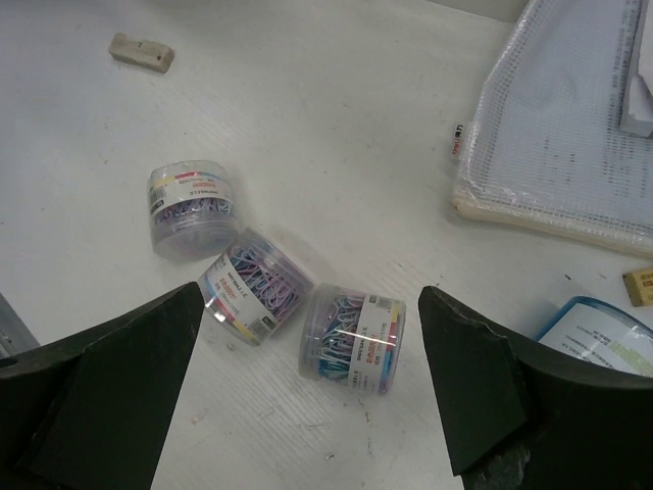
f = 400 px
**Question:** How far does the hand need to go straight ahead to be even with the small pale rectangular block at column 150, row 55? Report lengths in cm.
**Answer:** Still 25.7 centimeters.

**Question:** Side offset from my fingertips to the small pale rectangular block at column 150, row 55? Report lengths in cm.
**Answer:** About 14.5 centimeters to the left, I think.

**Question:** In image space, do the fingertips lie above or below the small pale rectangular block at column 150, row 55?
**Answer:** The fingertips appear below the small pale rectangular block at column 150, row 55 in the camera image.

